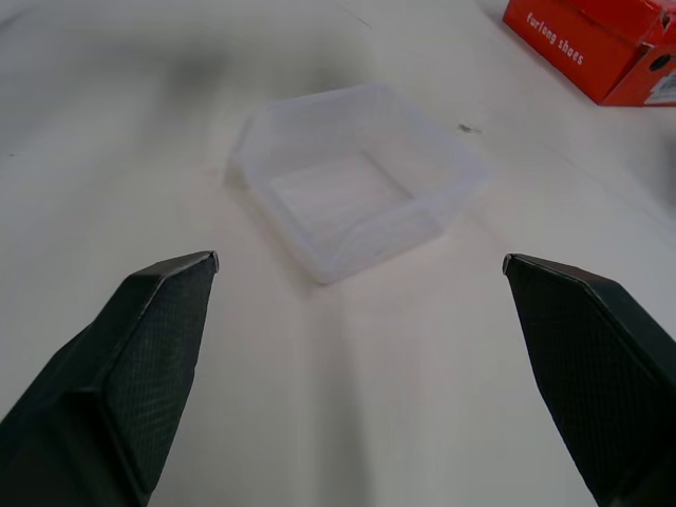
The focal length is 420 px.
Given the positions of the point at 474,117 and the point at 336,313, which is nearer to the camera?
the point at 336,313

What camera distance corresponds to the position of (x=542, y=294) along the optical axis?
0.277ft

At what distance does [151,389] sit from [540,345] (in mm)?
74

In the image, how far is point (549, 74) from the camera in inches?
17.13

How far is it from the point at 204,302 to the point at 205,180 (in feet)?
0.60

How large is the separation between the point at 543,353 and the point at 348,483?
10.7 centimetres

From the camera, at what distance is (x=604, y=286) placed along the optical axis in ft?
0.23

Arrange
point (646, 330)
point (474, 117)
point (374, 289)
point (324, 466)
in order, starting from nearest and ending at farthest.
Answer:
point (646, 330), point (324, 466), point (374, 289), point (474, 117)

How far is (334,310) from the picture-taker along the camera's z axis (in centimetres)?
21.0

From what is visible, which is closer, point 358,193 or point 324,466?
point 324,466

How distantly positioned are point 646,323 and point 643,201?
31.3 cm

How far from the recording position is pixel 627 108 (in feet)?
1.33

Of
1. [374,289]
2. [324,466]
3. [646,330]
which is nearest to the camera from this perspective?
[646,330]

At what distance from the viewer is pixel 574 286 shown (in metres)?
0.07

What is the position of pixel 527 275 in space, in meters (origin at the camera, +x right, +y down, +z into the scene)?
(0.043, 0.005, 0.092)

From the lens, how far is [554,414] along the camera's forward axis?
0.259ft

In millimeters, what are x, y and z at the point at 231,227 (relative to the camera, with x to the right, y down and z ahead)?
(-57, -14, 237)

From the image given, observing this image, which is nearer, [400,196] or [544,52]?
[400,196]

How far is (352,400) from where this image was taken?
0.18m

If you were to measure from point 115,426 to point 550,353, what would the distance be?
7.6cm

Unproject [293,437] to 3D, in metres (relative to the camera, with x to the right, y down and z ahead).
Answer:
(-0.016, 0.073, 0.164)

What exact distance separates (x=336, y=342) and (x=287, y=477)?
2.47 inches

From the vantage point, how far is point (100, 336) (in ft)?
0.20
